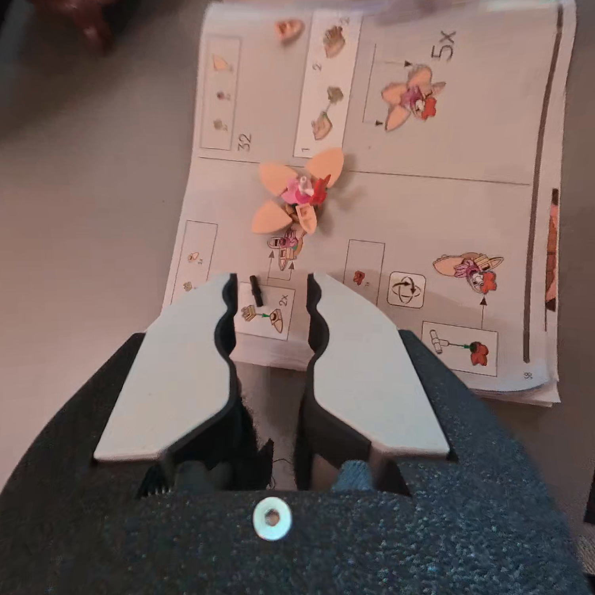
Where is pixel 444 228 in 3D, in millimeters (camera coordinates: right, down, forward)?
(69, -33, 158)

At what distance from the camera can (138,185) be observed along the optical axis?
0.173m

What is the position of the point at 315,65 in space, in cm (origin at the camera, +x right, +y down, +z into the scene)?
(0.8, -12.4, 17.2)

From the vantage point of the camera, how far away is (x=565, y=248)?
15.4 centimetres

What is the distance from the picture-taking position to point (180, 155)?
0.173m

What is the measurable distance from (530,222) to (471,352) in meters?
0.066

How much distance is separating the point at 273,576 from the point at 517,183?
0.592 ft

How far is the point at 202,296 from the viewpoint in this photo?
0.108 m

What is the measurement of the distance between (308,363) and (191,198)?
108mm

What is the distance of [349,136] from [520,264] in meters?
0.101

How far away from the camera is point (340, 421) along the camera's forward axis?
0.069m

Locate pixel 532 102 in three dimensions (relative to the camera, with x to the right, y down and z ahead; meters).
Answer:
(0.110, -0.093, 0.162)

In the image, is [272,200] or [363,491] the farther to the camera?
[272,200]

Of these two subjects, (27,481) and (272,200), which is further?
(272,200)

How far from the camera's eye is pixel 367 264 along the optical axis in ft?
0.521

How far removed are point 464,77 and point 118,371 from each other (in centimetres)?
20.0

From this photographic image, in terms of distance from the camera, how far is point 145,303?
16.5cm

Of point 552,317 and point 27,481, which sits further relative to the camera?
point 552,317

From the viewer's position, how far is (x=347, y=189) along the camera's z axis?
0.536ft

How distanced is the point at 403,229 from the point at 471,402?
10.2cm

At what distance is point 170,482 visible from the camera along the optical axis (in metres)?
0.064
